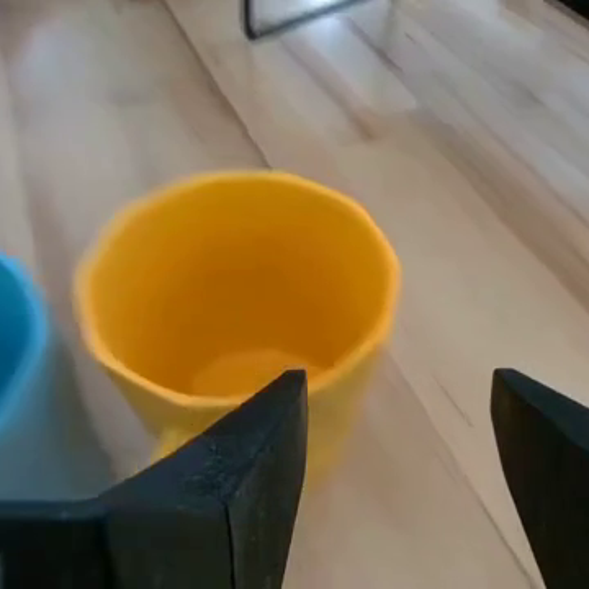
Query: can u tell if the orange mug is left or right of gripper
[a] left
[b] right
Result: a
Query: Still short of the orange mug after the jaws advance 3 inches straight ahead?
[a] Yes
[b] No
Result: a
